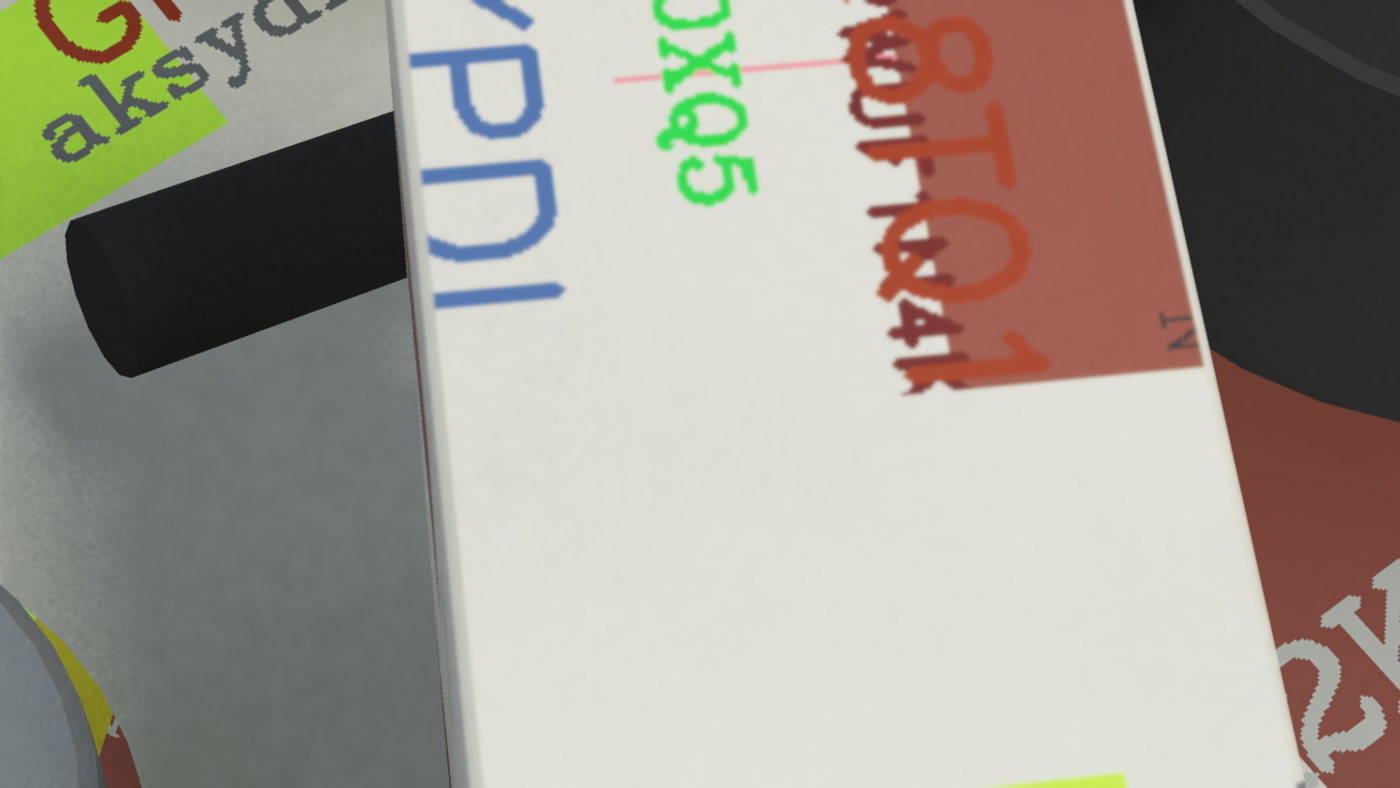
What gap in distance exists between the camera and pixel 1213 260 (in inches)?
21.27

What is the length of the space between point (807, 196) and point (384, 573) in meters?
0.320

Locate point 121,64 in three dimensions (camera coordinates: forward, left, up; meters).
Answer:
(0.581, 0.102, 0.058)

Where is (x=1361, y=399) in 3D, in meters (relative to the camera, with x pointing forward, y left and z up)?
(0.555, -0.111, -0.001)

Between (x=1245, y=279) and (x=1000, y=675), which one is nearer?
(x=1000, y=675)

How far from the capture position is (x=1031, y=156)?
229 mm

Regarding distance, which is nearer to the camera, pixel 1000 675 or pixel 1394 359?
pixel 1000 675

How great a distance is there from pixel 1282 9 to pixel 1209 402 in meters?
0.384

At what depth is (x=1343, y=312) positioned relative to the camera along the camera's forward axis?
0.532m

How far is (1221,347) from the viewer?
0.561m

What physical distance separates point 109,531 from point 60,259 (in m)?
0.052

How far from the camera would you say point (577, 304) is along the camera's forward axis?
222 mm

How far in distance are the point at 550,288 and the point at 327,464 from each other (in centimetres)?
32.9

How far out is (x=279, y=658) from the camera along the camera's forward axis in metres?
0.531

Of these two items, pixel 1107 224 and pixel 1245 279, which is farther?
pixel 1245 279

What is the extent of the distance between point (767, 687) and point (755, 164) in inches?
1.53

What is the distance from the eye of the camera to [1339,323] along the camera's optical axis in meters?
0.536

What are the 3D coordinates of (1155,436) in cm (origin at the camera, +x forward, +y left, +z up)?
(21.9, -3.0, -0.3)

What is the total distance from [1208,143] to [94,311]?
0.594 feet

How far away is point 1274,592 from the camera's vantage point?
543 millimetres

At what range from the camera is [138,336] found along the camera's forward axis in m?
0.422
